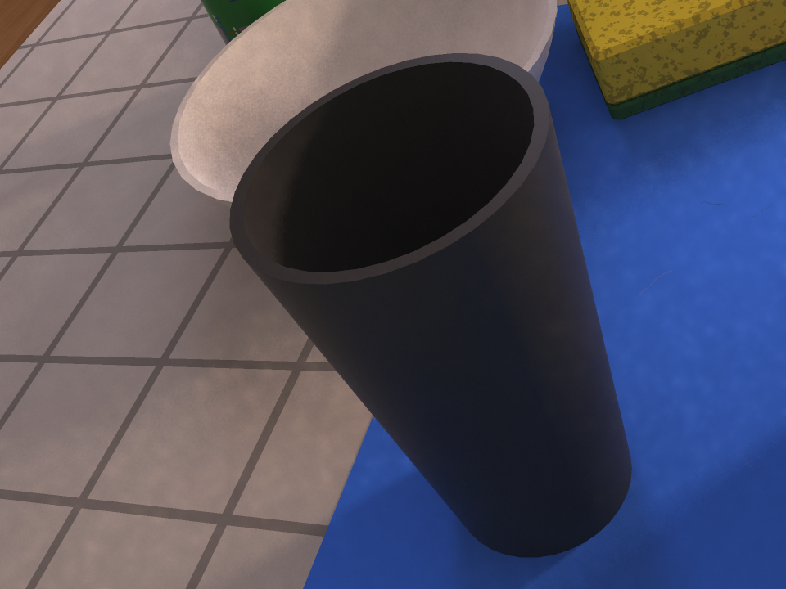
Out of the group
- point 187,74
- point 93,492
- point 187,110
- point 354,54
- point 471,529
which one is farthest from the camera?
point 187,74

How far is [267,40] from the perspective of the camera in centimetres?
43.8

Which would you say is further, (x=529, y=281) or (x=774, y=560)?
(x=774, y=560)

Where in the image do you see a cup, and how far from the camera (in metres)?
(458, 307), 0.198 metres

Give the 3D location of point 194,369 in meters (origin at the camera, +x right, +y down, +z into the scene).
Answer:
(-0.067, 0.025, 0.369)

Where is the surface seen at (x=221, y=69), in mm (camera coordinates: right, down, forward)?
(-67, -88, 428)

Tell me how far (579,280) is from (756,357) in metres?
0.086

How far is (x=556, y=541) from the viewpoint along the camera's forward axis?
262mm

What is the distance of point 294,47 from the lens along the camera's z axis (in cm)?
44.2

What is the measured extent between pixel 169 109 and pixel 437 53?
14.4 cm

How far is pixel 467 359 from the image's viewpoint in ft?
0.684

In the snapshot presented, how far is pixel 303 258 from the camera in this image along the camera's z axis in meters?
0.238

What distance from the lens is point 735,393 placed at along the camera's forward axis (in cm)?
27.9

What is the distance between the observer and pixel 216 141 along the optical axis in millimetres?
412

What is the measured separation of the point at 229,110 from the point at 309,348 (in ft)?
0.393

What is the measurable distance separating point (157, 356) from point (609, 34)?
0.618ft

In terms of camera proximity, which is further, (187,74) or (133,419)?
(187,74)

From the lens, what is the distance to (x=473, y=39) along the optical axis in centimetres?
42.0
